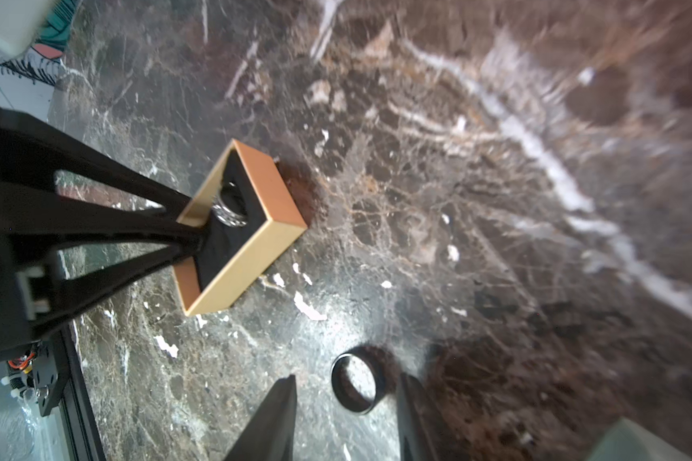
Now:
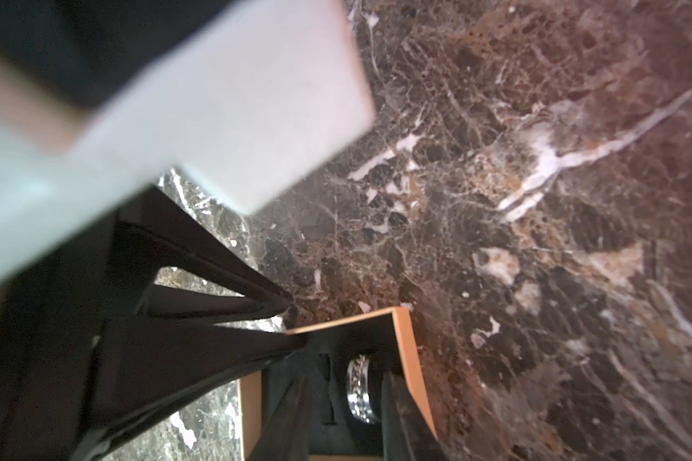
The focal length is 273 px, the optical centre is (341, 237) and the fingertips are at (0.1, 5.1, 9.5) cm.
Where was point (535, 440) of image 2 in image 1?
[363, 192]
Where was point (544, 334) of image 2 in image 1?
[352, 119]
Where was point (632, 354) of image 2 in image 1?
[400, 95]
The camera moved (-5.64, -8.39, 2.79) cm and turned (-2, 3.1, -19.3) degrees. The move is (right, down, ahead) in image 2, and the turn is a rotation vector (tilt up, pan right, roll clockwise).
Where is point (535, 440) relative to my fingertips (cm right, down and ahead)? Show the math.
Same point in image 1: (363, 192)
Lens distortion: small
Corrected for the turn = (363, 192) rotated by (2, -3.1, 19.3) degrees = (364, 190)
Parallax in y = 190 - 440 = -250 px
Pixels from centre = 190 - 237 = -47 px
Depth = (focal length * move down - pixels from centre * move ahead) / parallax = (273 * (-8.39) - (-47) * 2.79) / (-250) = (-2290.47 - (-131.13)) / (-250) = -2159.34 / (-250) = 8.6 cm
Right of the camera ≈ 6.2 cm
Down from the camera ≈ 6.0 cm
From the fingertips = (right, down, depth) - fingertips = (6.2, 6.0, 8.6) - (0.1, 5.1, 9.5) = (6.1, 0.9, -0.9) cm
Between the fingers? no
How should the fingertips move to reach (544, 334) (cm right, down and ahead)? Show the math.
Same point in image 1: (352, 119)
Lens distortion: small
Corrected for the turn = (352, 119) rotated by (2, -3.1, 19.3) degrees = (378, 116)
Parallax in y = 116 - 334 = -218 px
Pixels from centre = 116 - 237 = -121 px
Depth = (focal length * move down - pixels from centre * move ahead) / parallax = (273 * (-8.39) - (-121) * 2.79) / (-218) = (-2290.47 - (-337.59)) / (-218) = -1952.88 / (-218) = 9.0 cm
Right of the camera ≈ 6.7 cm
Down from the camera ≈ 3.0 cm
From the fingertips = (right, down, depth) - fingertips = (6.7, 3.0, 9.0) - (0.1, 5.1, 9.5) = (6.6, -2.1, -0.5) cm
Between the fingers? no
